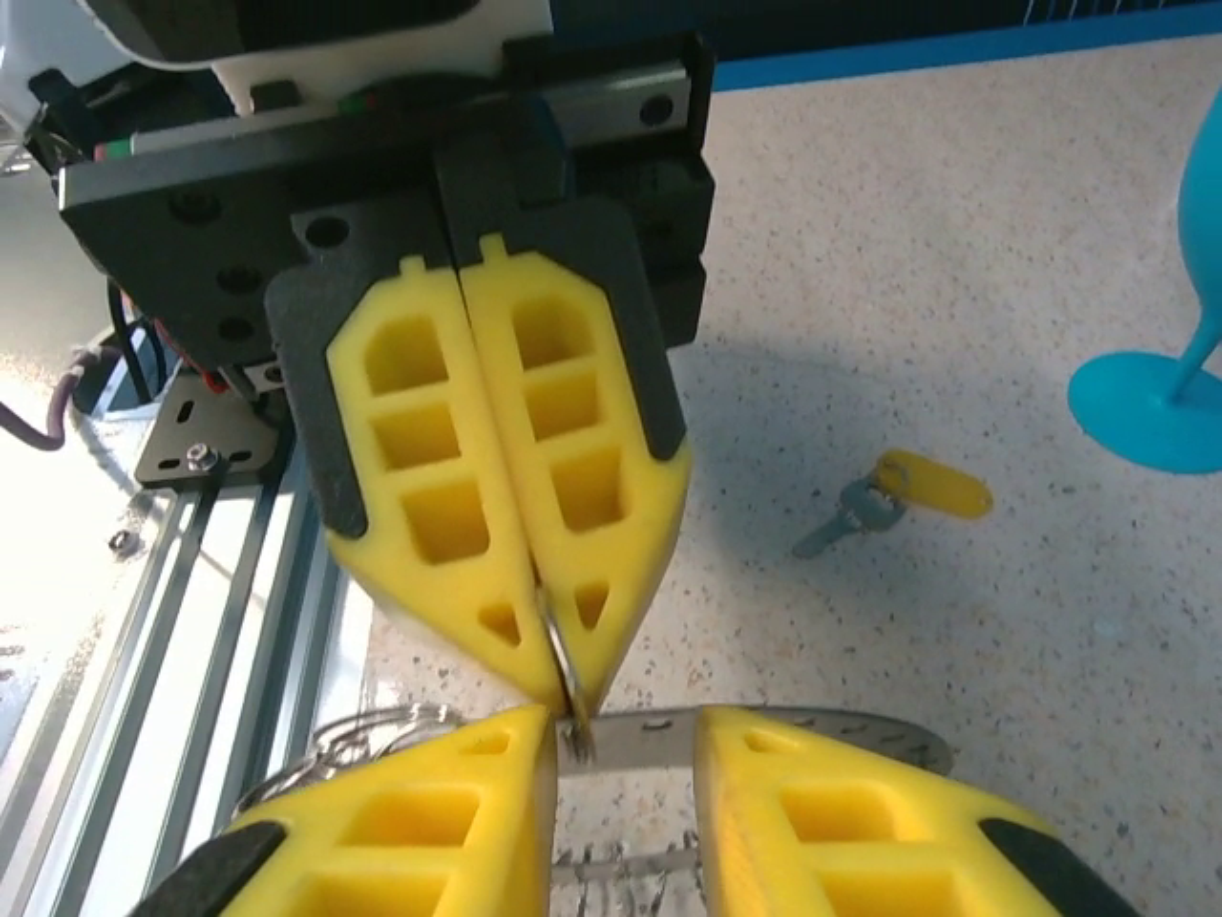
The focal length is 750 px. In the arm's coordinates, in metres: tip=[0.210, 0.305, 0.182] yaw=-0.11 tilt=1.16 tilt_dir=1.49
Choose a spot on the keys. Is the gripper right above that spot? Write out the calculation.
Keys: pixel (898, 493)
Where the gripper would land: below the picture
Error right in the picture ≈ 0.109 m
Error up in the picture ≈ 0.163 m
Picture right, in the arm's axes = (cos(yaw), sin(yaw)) = (cos(-0.11), sin(-0.11)) = (0.994, -0.110)
Picture up, in the arm's axes = (-sin(yaw), cos(yaw)) = (0.110, 0.994)
Move = error right × picture right + error up × picture up = 0.109 × (0.994, -0.110) + 0.163 × (0.110, 0.994) = (0.126, 0.150) m
Goal = tip + move = (0.210, 0.305) + (0.126, 0.150) = (0.336, 0.455) m
Length of the move = √(0.126² + 0.150²) = 0.196 m
Lined up (within 0.02 m)? 0.196 ≥ 0.02, so no
